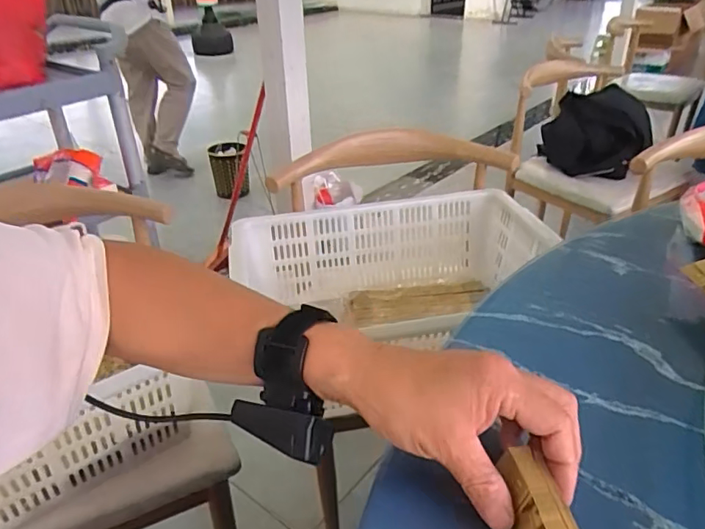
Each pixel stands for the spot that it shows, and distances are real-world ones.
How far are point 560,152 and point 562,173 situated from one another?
8.9 centimetres

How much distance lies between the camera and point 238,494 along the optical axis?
3.895 feet

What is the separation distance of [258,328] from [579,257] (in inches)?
15.73

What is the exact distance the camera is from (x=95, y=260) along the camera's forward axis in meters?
0.39

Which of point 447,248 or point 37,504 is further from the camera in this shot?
point 447,248

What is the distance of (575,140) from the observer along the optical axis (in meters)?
1.68

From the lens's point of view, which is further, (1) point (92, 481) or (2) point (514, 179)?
(2) point (514, 179)

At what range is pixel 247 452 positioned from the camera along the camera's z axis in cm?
121.7

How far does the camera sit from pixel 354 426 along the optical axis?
2.871 ft

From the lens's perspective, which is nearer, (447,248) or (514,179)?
(447,248)

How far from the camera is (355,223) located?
3.411 feet

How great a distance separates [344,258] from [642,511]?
798 millimetres

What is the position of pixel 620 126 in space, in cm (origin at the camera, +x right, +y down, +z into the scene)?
(79.3, -40.9, 158.9)

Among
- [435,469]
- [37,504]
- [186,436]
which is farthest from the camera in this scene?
[186,436]

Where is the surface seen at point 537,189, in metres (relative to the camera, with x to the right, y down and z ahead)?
(0.595, -0.240, 1.733)

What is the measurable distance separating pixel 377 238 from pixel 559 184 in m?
0.85

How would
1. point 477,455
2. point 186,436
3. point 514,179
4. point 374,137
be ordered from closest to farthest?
point 477,455 → point 186,436 → point 374,137 → point 514,179

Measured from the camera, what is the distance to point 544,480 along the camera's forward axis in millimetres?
316

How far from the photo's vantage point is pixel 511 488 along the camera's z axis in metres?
0.32

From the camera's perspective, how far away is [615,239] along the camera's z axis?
0.63 meters

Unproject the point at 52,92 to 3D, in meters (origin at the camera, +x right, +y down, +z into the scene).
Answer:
(-0.838, -0.481, 1.504)

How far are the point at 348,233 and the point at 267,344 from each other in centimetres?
70.7

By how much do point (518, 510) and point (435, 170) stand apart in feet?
8.74
